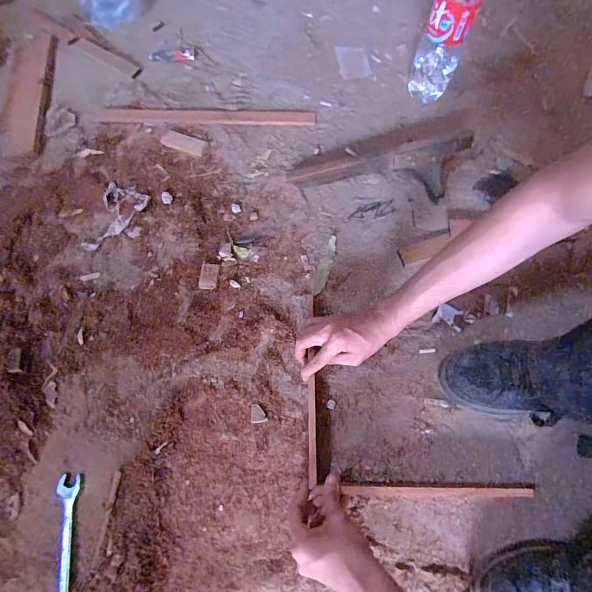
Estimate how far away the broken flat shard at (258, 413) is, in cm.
54.2
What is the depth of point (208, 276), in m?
0.630
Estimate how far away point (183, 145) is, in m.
0.774
